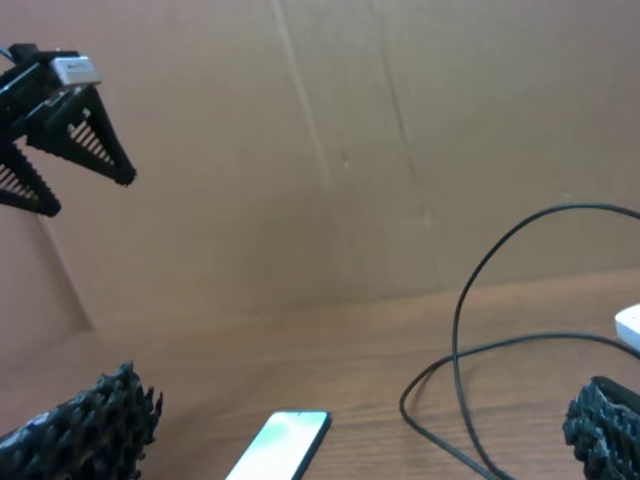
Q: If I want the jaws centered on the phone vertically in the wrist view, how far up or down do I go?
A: Down by 29 cm
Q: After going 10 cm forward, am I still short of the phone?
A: Yes
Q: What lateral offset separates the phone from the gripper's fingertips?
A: Left by 9 cm
